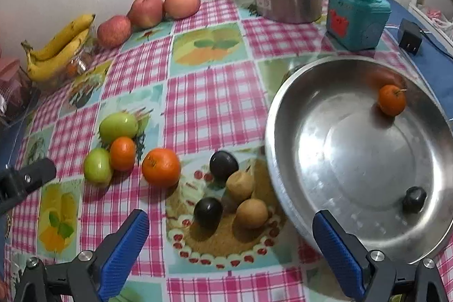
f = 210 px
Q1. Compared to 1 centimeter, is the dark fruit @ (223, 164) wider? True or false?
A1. True

